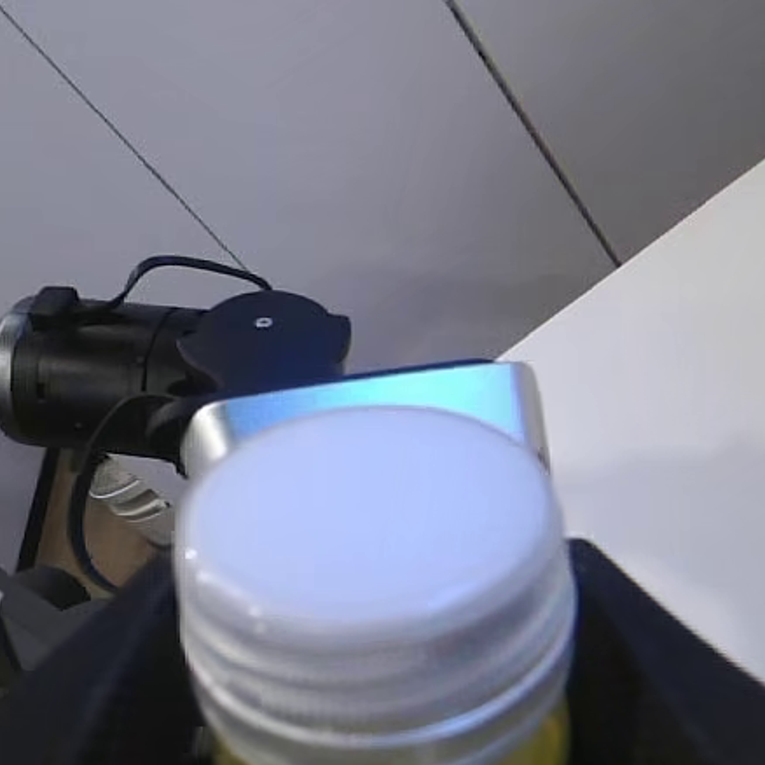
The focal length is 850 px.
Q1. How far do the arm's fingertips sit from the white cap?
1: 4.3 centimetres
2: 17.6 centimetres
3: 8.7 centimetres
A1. 1

